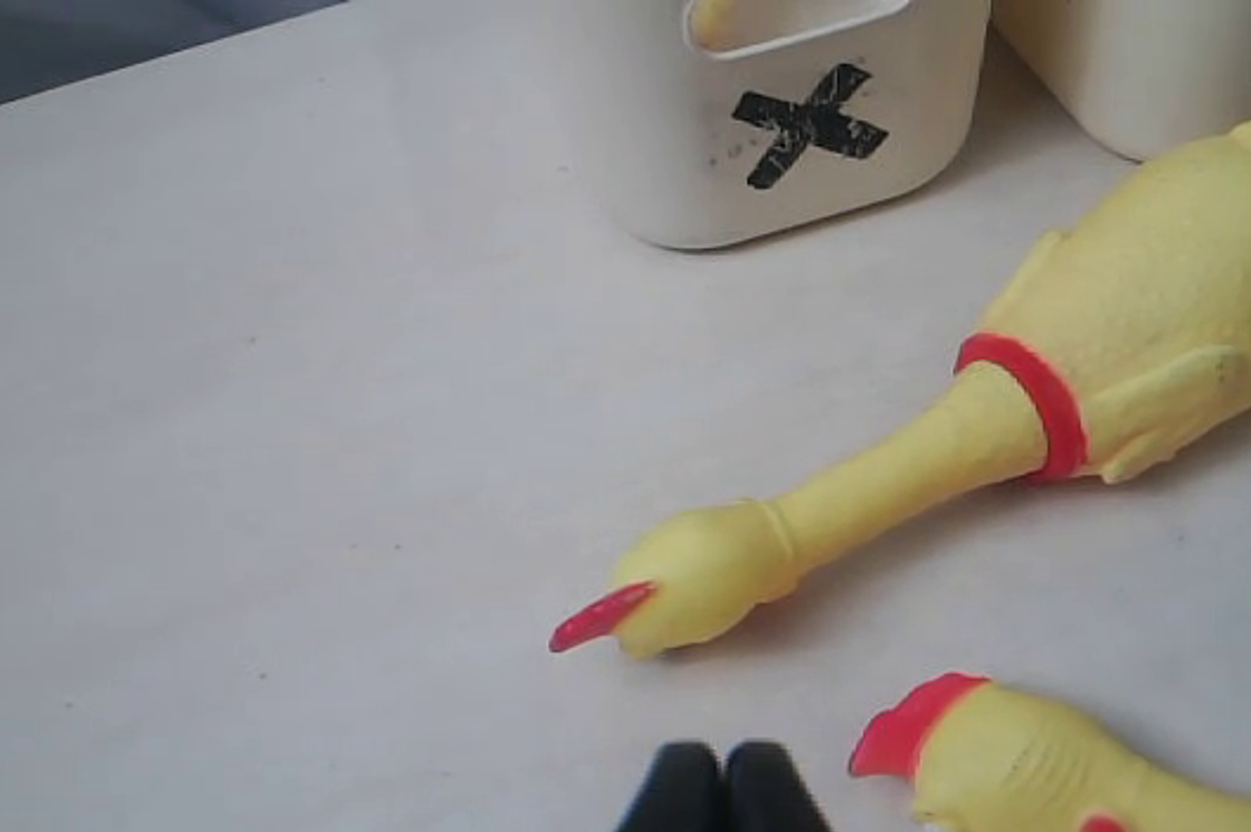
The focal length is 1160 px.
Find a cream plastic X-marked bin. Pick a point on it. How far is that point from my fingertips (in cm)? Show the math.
Where the fingertips would meet: pixel (729, 823), depth ≈ 12.0 cm
Cream plastic X-marked bin: pixel (835, 105), depth ≈ 41.1 cm
Forward = object depth - fingertip depth = 41.1 - 12.0 = 29.1 cm
Right of the fingertips ≈ 4.2 cm
Down from the fingertips ≈ -17.5 cm
Distance = sqrt(forward^2 + right^2 + down^2) = sqrt(29.1^2 + 4.2^2 + (-17.5)^2) = 34.2 cm
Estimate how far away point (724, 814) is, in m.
0.098
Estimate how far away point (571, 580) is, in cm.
39.2
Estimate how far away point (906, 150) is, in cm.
44.3
